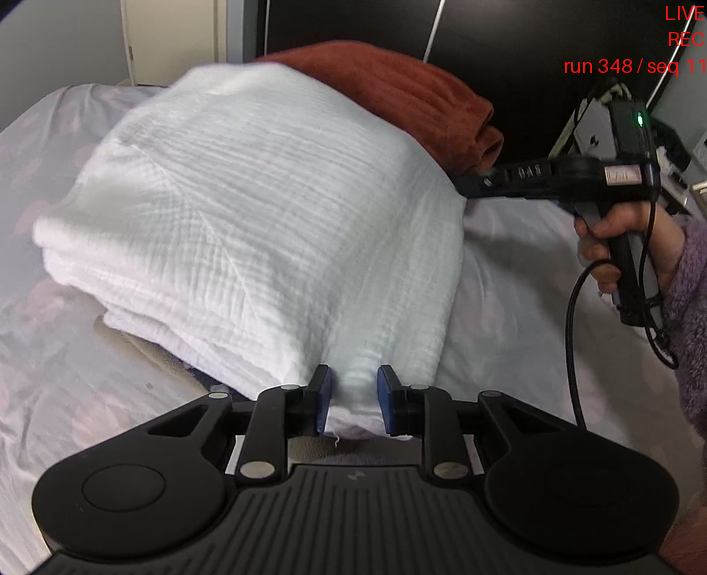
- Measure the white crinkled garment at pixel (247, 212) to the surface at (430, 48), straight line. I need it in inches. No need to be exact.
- 49 inches
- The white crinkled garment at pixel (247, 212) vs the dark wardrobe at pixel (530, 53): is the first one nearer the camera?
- Yes
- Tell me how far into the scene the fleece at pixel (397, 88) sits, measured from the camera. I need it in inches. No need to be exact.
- 13 inches
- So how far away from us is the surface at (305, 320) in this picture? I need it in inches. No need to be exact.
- 6 inches
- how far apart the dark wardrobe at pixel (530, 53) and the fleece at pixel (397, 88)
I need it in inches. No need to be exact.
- 40 inches
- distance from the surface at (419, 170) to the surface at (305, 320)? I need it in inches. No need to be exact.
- 5 inches
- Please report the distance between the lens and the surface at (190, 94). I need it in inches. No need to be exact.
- 9 inches
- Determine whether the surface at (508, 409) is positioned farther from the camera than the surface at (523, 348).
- No
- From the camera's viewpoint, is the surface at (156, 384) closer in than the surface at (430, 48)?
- Yes
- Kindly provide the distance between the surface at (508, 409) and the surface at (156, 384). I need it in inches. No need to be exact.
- 11 inches
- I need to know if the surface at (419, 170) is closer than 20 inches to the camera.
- Yes
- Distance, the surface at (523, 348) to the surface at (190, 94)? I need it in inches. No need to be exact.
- 17 inches
